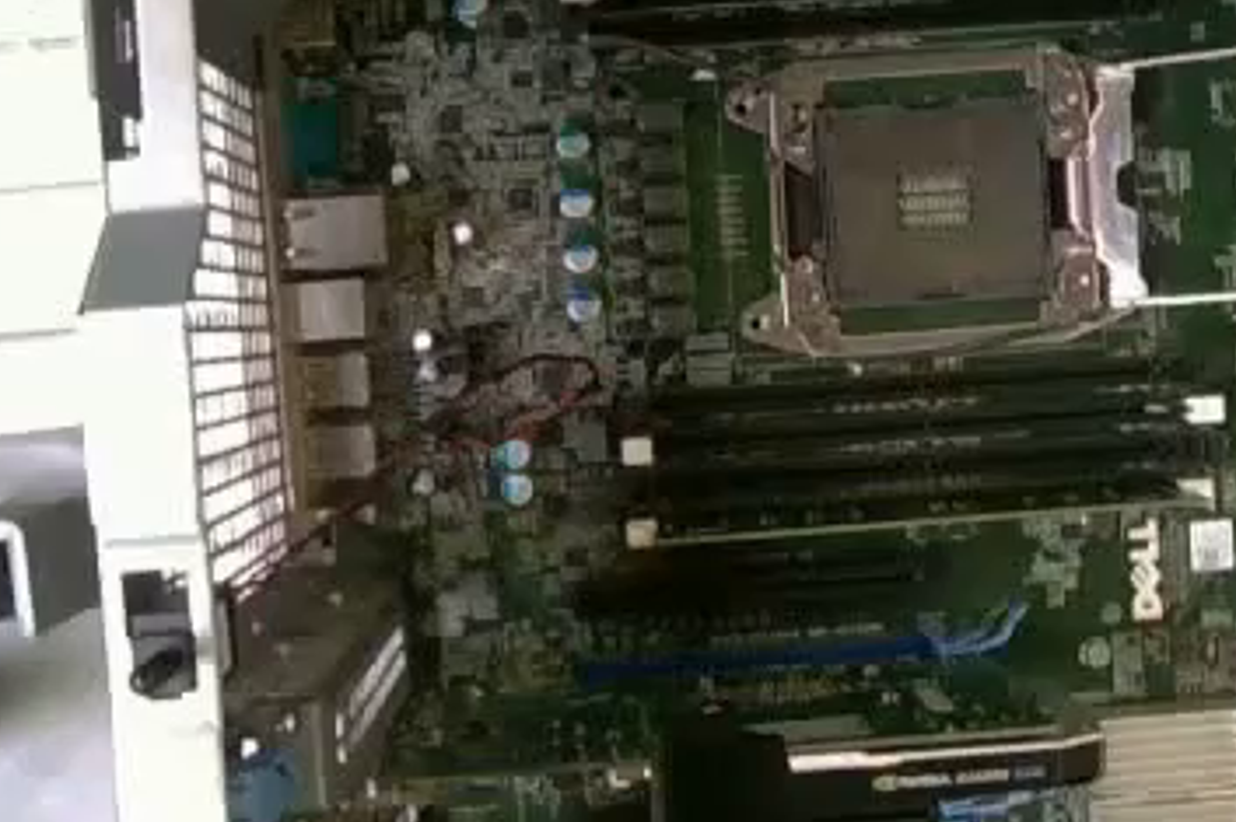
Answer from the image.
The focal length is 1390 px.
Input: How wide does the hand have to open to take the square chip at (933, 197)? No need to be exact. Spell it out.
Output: Fifty-six millimetres
